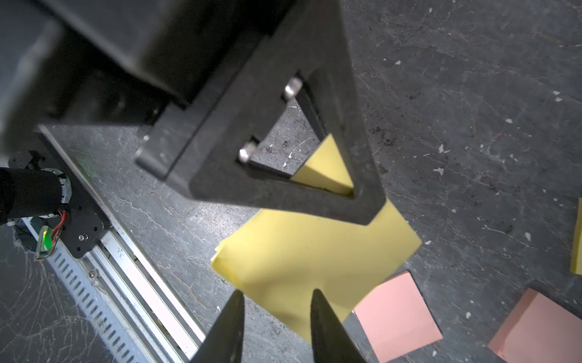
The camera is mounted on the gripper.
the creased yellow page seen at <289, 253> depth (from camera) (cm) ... 9.2
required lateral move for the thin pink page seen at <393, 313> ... right
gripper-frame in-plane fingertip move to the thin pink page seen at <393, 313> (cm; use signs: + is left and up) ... [-13.4, -15.2]
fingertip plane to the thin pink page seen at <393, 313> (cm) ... 9.1
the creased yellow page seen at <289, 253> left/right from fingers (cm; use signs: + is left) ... -0.4
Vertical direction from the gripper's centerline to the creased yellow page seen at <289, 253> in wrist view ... up
